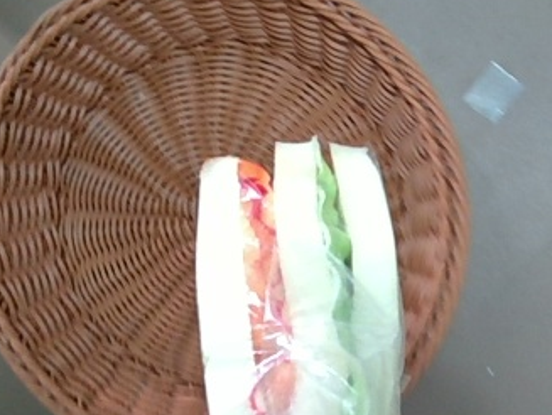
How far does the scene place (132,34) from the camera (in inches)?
16.02

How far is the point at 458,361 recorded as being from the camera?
0.406m

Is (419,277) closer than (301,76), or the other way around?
(419,277)

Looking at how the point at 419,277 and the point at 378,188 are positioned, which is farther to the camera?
the point at 419,277

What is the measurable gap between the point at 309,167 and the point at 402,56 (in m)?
0.196

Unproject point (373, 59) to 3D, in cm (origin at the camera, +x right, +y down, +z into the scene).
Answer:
(5.5, -8.1, 36.4)

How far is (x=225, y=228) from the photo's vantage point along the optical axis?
0.543ft

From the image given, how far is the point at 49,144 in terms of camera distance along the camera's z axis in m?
0.429

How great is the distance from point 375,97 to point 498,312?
156mm

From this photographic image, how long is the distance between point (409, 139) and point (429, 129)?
0.88 inches

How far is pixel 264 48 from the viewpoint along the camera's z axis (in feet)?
1.355

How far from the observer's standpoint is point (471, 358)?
0.404m

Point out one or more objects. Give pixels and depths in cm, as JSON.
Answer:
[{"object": "sandwich", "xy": [292, 346], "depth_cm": 13.7}, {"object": "basket", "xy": [98, 177], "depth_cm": 43.2}]

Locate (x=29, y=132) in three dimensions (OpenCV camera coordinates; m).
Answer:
(-0.145, -0.044, 0.415)

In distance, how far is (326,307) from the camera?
0.473 feet

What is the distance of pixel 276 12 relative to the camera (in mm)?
382

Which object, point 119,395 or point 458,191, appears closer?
point 458,191

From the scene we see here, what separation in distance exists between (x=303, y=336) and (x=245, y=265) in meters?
0.026
